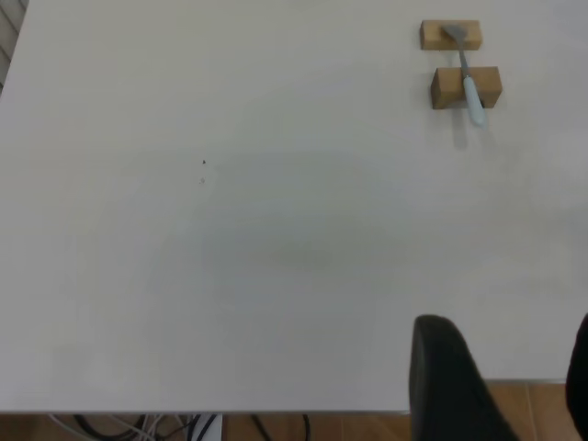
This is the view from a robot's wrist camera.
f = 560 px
Q1. Okay, pixel (189, 377) versus pixel (232, 207): which one's closer to the camera? Tell me briefly.
A1. Comparing how far pixel (189, 377) and pixel (232, 207) are from the camera, the nearer is pixel (189, 377).

Q2. What's the distance to the spoon at (469, 78) from the camera position in inches? Tell me briefly.
A2. The camera is separated from the spoon at (469, 78) by 22.0in.

Q3. between pixel (33, 314) and pixel (232, 131) which is further from camera
Tell me briefly.
A3. Between pixel (33, 314) and pixel (232, 131), the greater distance from the camera belongs to pixel (232, 131).

Q4. Along the viewing direction, how far away is pixel (440, 263) in inches? Tell me briefly.
A4. Along the camera's viewing axis, pixel (440, 263) is 20.2in out.

Q5. What's the depth of pixel (548, 205) in this frame in inches? Tell me briefly.
A5. From the lens, pixel (548, 205) is about 21.2in away.

Q6. Give me the range from the camera to pixel (474, 310). Use inches. Tell me briefly.
A6. Along the camera's viewing axis, pixel (474, 310) is 19.4in out.

